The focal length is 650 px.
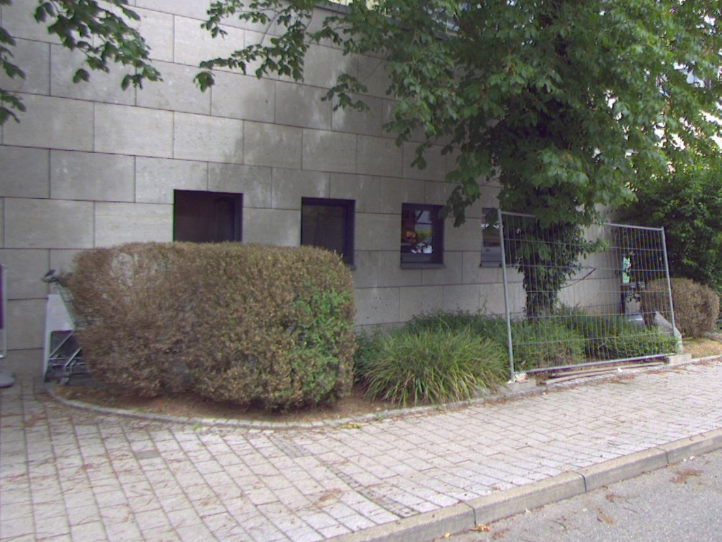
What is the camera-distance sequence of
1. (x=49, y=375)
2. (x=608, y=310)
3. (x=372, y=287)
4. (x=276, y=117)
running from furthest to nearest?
(x=608, y=310) → (x=372, y=287) → (x=276, y=117) → (x=49, y=375)

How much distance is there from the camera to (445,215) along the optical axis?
382 inches

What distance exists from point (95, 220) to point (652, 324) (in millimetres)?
8692

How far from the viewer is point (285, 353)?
5.70 metres

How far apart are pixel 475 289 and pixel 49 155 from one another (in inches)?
235

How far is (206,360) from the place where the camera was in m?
5.87

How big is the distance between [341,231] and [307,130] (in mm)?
1433

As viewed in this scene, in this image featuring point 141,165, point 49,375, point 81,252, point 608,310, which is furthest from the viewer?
point 608,310

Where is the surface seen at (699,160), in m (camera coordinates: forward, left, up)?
(10.69, -5.96, 1.88)

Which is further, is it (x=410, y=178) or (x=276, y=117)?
(x=410, y=178)

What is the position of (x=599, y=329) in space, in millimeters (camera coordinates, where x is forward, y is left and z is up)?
(9533, -3641, -858)

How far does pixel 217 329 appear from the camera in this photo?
5793mm

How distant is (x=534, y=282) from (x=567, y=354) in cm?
110

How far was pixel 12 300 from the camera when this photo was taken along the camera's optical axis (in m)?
7.12

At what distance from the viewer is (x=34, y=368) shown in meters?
7.24

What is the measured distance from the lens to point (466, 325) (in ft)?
26.6

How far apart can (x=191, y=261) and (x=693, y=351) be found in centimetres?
764

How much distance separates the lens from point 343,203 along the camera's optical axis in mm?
8906

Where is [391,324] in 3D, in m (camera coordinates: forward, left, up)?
(8.46, -0.42, -0.67)

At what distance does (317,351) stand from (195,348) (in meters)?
1.11

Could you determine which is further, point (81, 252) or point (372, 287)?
point (372, 287)

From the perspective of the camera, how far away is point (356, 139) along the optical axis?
8.79 m

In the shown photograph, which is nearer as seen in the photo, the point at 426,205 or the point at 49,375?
the point at 49,375
